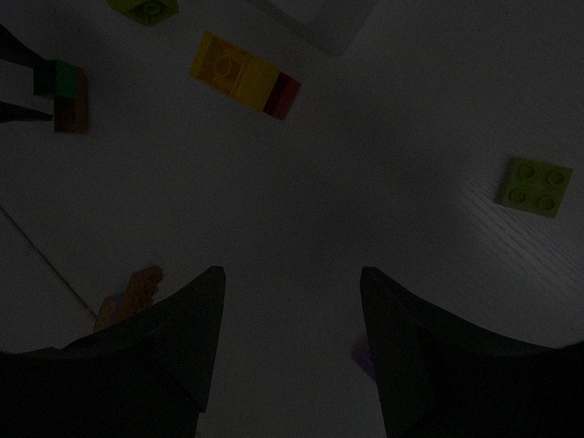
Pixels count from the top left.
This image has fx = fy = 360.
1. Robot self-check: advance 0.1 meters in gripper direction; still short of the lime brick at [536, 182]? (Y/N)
N.
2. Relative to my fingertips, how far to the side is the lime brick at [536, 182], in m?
0.152 meters right.
